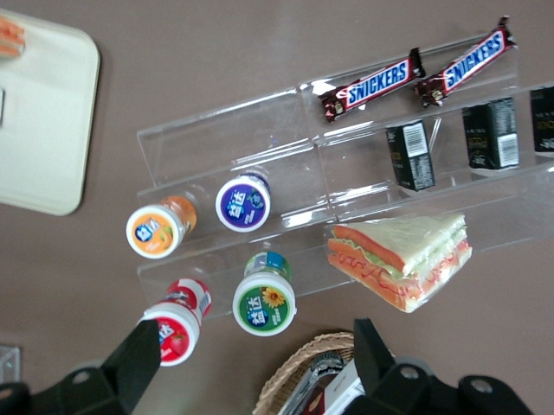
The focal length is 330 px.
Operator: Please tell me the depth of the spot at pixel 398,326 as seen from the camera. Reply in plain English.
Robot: The estimated depth of the spot at pixel 398,326 from the camera is 0.542 m.
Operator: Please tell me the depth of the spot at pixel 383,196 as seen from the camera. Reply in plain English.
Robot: The estimated depth of the spot at pixel 383,196 from the camera is 0.501 m.
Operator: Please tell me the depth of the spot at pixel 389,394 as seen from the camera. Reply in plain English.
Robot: The estimated depth of the spot at pixel 389,394 from the camera is 0.086 m.
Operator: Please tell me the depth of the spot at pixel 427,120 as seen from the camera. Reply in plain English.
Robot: The estimated depth of the spot at pixel 427,120 from the camera is 0.479 m.
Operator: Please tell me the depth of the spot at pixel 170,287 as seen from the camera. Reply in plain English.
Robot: The estimated depth of the spot at pixel 170,287 from the camera is 0.359 m.
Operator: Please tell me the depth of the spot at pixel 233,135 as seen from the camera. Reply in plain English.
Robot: The estimated depth of the spot at pixel 233,135 from the camera is 0.490 m.
